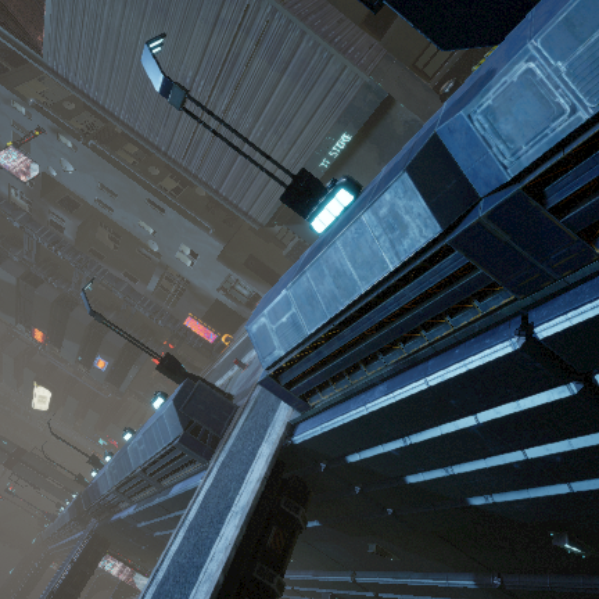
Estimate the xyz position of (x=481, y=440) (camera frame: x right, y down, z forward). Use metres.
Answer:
(2.74, 2.08, 6.87)

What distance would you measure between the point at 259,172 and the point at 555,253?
1585 cm

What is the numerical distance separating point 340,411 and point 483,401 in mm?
2865

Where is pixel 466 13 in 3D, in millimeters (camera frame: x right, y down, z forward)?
(2118, -3634, 5293)

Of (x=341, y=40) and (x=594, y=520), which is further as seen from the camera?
(x=341, y=40)

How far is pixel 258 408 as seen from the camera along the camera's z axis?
13.0 metres

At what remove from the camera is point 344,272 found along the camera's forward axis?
6.57m

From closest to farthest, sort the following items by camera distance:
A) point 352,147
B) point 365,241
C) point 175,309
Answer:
1. point 365,241
2. point 352,147
3. point 175,309

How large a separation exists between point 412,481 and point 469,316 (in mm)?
4344

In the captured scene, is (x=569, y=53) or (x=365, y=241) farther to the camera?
(x=365, y=241)

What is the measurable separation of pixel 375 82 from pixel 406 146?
965cm

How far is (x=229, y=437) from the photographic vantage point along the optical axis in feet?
45.9

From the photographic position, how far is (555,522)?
816 cm

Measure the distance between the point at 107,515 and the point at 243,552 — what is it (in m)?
24.6

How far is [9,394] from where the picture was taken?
76.5 meters

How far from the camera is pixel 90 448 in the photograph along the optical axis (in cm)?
8057

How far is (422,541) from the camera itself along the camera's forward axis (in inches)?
442

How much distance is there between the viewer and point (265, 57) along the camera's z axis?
49.9 feet

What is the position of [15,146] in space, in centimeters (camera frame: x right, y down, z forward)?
(-1528, -832, 2334)

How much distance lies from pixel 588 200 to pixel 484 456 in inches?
185

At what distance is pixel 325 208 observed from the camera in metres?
7.51

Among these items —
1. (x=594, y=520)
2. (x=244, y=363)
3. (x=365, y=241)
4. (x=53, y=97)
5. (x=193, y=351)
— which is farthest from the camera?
(x=193, y=351)
